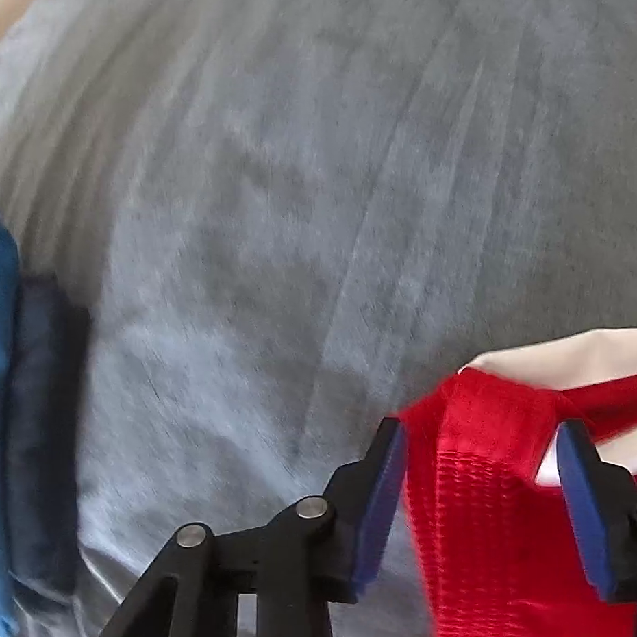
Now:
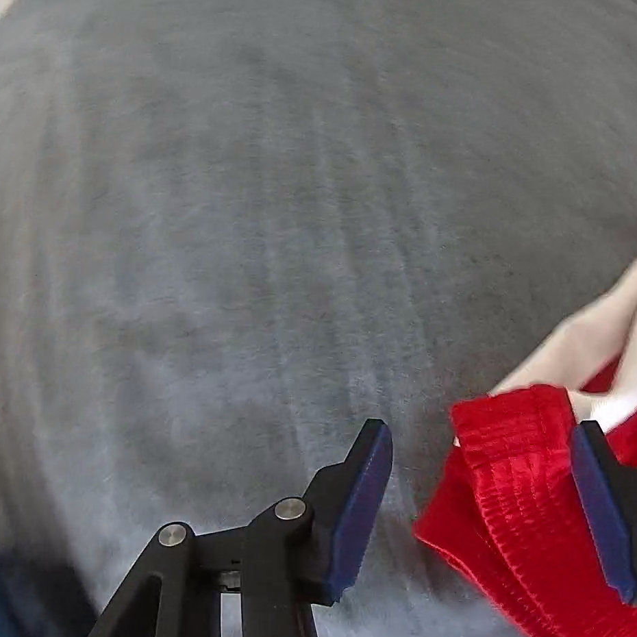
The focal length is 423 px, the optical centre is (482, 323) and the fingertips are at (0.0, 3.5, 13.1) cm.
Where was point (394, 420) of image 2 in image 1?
[420, 328]
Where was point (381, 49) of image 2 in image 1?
[556, 44]
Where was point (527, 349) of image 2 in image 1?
[554, 334]
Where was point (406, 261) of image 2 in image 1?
[493, 216]
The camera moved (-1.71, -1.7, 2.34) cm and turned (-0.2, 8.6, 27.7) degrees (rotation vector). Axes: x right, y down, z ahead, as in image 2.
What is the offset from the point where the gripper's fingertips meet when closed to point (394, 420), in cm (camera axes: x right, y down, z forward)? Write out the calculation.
Match in image 1: (420, 328)
Lens distortion: too large to triangulate
Depth by eye ≈ 16.4 cm
Right of the camera ≈ -3.5 cm
Down from the camera ≈ 3.9 cm
From the fingertips = (right, down, depth) − fingertips = (-3.5, 3.9, 16.4) − (0.0, 3.5, 13.1) = (-3.5, 0.4, 3.3) cm
If I closed now, would that point be between the fingertips? no
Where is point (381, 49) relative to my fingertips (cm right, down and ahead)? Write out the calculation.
Match in image 1: (556, 44)
Lens distortion: too large to triangulate
Depth by eye ≈ 23.2 cm
Right of the camera ≈ -6.6 cm
Down from the camera ≈ -18.1 cm
From the fingertips = (right, down, depth) − fingertips = (-6.6, -18.1, 23.2) − (0.0, 3.5, 13.1) = (-6.6, -21.6, 10.1) cm
If I closed now, would that point be between the fingertips? no
